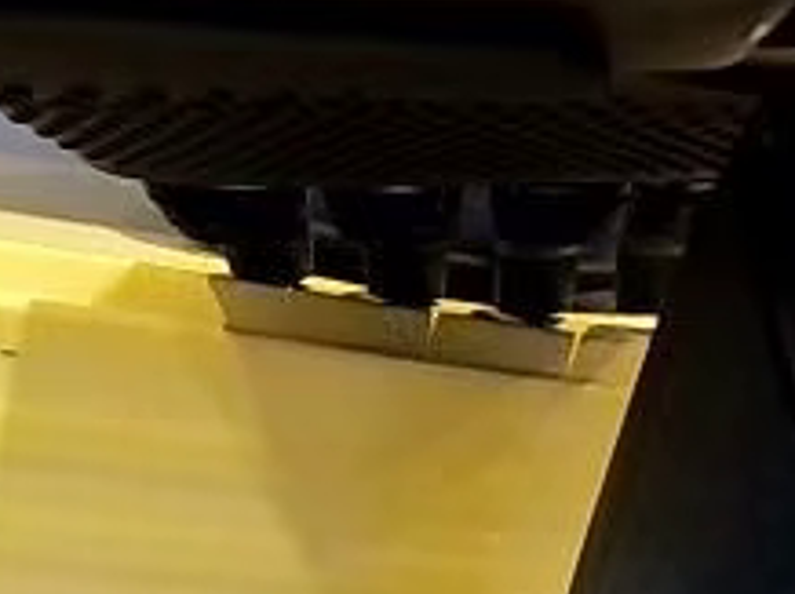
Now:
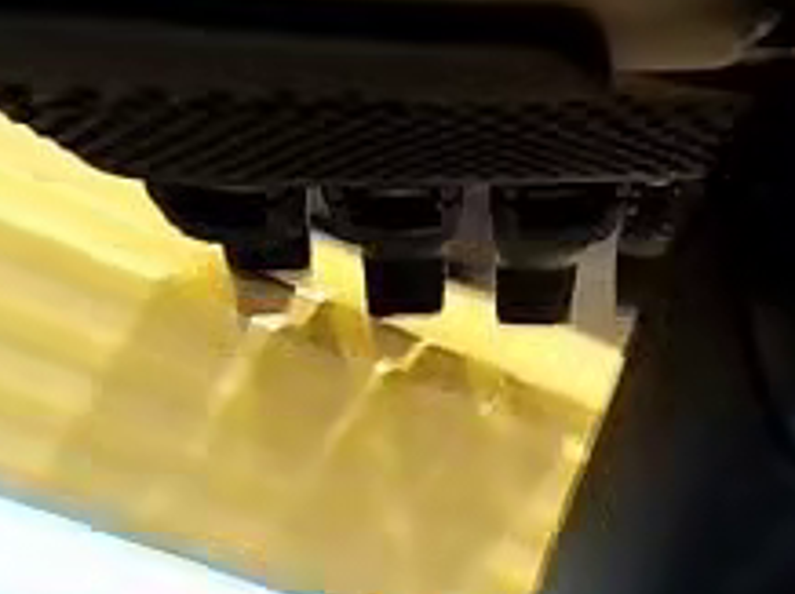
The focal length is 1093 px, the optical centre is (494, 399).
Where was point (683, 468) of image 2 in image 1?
on the gripper
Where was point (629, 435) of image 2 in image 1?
on the gripper
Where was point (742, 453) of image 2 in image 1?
on the gripper
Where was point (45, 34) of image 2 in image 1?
on the gripper
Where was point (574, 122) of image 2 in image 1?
on the gripper
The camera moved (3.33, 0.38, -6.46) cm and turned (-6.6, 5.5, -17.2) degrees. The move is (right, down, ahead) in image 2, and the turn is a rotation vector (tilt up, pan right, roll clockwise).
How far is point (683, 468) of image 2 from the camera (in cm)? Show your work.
In image 1: it moves with the camera, so can't triangulate
Estimated depth ≈ 6.7 cm
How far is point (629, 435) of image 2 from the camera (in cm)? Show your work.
In image 1: it moves with the camera, so can't triangulate
Estimated depth ≈ 7.3 cm
